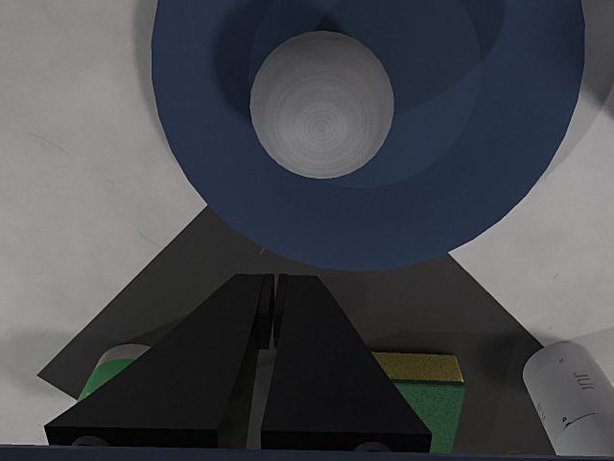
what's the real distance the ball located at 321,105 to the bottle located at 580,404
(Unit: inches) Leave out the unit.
9.6
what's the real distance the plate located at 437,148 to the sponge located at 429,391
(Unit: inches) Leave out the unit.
6.2
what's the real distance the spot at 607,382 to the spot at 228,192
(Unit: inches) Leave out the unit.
10.5
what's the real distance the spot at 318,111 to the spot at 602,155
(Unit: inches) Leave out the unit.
7.2
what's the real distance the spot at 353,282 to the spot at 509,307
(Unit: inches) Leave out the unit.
4.2
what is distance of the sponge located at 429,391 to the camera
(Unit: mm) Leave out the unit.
350
